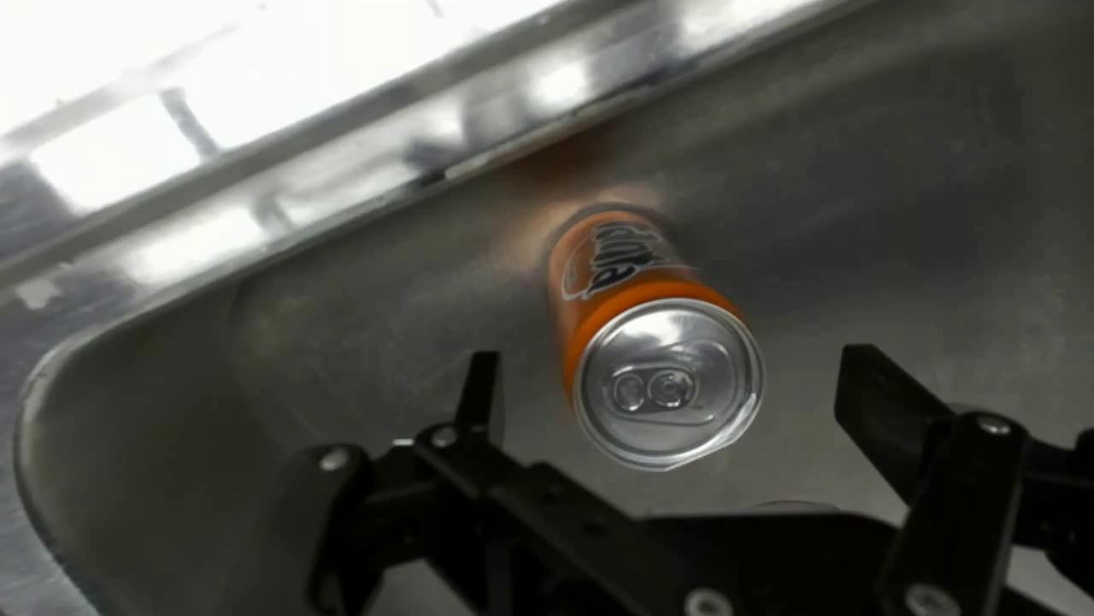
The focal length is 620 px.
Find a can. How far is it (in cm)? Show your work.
Pixel: (662, 364)
Edge pixels: (564, 377), (723, 297)
Size in pixels = sqrt((723 - 564)**2 + (377 - 297)**2) = 178 px
Actual size ~ 4.8 cm
Depth = focal length * actual size / size in pixels = 620 * 4.8 / 178 = 16.7 cm
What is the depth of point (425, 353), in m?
0.280
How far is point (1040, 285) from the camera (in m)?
0.279
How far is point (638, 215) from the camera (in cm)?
25.9
